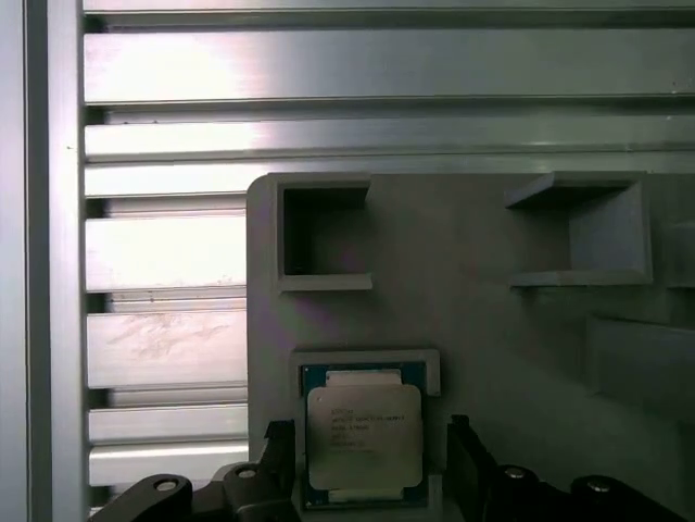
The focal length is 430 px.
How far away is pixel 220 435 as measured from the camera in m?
0.180

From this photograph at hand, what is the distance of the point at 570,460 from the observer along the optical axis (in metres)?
0.178

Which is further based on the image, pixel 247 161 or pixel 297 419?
pixel 247 161

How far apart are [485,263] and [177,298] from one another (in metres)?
0.131

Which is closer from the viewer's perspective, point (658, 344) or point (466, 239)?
point (658, 344)

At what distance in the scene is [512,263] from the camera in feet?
0.590

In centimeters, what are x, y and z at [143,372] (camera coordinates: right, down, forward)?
(-8.4, 4.5, 18.0)

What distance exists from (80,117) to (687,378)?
24.6cm

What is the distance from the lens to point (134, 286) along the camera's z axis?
0.594 ft

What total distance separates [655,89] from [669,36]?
0.084ft

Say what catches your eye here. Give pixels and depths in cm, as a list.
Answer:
- cpu (364, 437): 16.0 cm

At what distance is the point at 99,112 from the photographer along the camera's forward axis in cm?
18.5

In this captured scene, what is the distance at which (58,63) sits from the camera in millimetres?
183

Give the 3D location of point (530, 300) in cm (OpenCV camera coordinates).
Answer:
(7.7, 1.5, 18.0)

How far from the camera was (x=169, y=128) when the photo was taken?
0.607 feet

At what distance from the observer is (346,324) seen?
0.176 meters
